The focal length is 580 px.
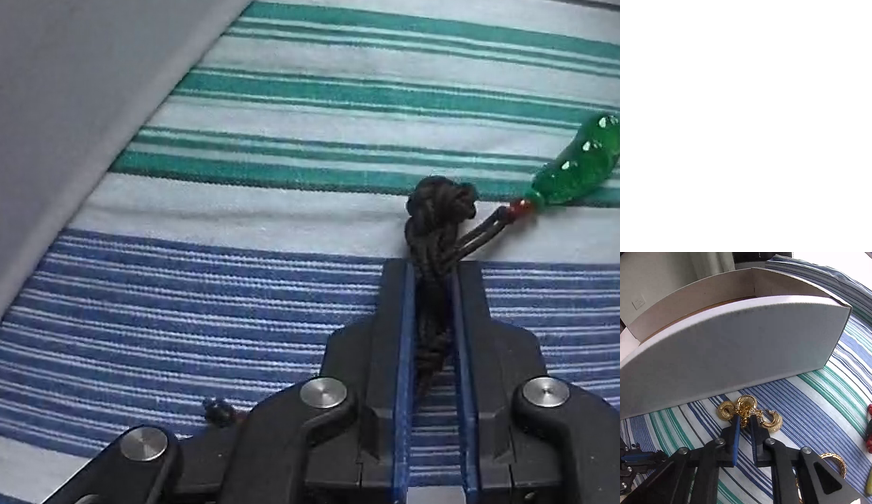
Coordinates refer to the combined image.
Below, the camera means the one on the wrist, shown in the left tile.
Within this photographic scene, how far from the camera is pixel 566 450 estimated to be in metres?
0.068

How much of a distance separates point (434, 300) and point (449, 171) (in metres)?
0.033

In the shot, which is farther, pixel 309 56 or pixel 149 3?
pixel 309 56

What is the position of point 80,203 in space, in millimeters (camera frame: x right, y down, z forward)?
(-55, -9, 132)

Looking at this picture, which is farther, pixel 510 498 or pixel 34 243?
pixel 34 243

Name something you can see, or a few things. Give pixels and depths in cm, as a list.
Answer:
- green jade pendant (581,161): 13.1 cm

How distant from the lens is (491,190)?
134mm

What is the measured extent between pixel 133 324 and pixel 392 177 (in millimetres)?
69

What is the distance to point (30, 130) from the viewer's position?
0.316 feet

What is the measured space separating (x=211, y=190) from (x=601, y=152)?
0.315 ft

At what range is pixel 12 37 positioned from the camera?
75 mm

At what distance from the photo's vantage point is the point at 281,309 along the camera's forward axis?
130 millimetres

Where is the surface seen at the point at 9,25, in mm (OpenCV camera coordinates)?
(-46, -30, 73)

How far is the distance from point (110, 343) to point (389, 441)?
0.076 meters

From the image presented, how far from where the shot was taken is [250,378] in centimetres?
12.7

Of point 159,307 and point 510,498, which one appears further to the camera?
point 159,307

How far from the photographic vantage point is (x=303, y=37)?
14.0 cm

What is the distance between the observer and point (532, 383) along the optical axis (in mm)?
80
